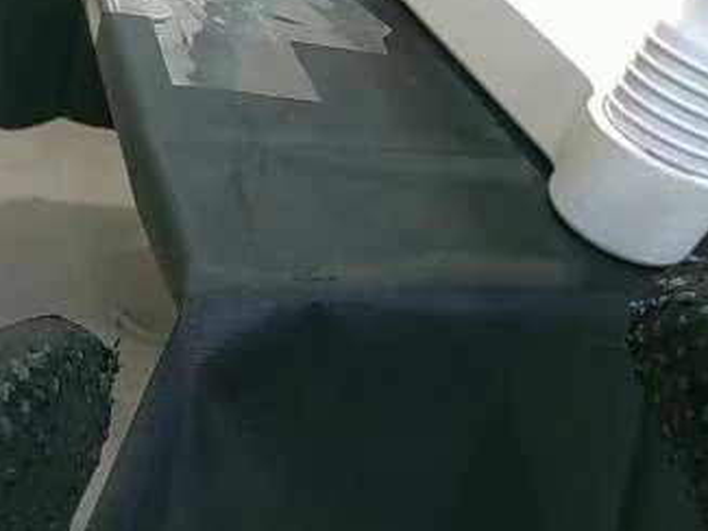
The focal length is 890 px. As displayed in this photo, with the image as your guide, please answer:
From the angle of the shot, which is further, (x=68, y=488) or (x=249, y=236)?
(x=249, y=236)

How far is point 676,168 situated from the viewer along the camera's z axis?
0.901ft

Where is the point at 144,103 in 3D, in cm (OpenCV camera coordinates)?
(-6.7, -5.2, 28.1)

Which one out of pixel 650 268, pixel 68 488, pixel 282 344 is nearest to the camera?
pixel 68 488

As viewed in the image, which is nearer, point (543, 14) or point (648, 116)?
point (648, 116)

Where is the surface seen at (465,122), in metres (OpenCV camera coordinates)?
(0.043, -0.056, 0.352)

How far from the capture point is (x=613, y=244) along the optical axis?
295 millimetres

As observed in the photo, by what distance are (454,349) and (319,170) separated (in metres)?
0.074

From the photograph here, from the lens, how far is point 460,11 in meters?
0.389

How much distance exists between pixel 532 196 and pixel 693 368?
9.10 inches

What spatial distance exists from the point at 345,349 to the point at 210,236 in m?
0.047

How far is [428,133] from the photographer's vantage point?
0.333 metres

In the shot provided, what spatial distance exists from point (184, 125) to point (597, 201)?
0.442 ft

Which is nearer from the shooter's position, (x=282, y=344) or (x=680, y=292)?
(x=680, y=292)

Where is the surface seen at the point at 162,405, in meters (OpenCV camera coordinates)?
(-0.049, 0.036, 0.226)

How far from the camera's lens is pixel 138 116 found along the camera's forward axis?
0.907 ft

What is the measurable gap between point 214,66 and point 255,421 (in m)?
0.141

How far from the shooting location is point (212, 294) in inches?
8.73

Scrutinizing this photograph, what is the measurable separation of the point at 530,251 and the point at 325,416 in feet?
0.292

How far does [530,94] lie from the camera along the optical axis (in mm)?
347

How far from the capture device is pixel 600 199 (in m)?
0.289

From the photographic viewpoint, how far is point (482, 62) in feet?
1.224

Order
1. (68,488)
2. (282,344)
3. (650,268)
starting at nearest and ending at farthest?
1. (68,488)
2. (282,344)
3. (650,268)
